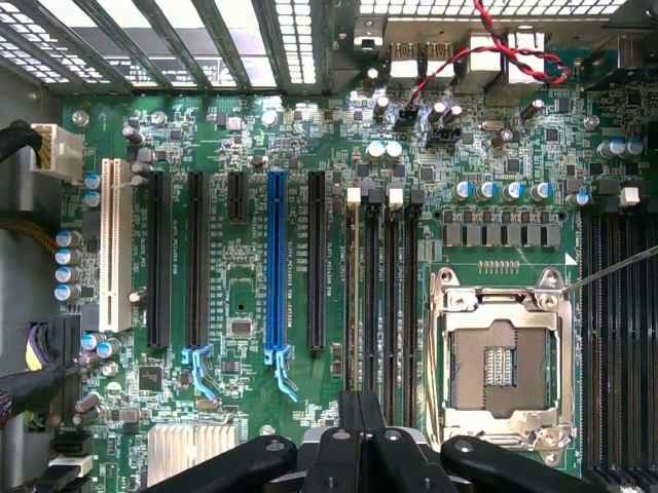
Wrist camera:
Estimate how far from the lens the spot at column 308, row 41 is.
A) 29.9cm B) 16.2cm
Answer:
B
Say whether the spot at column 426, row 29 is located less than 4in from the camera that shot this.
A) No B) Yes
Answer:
A
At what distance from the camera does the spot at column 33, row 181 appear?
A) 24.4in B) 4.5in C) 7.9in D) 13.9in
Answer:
C
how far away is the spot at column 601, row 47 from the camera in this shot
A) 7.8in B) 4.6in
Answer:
A
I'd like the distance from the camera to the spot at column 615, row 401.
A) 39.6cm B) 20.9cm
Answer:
B
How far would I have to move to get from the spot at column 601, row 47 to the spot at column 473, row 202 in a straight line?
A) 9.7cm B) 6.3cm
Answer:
A
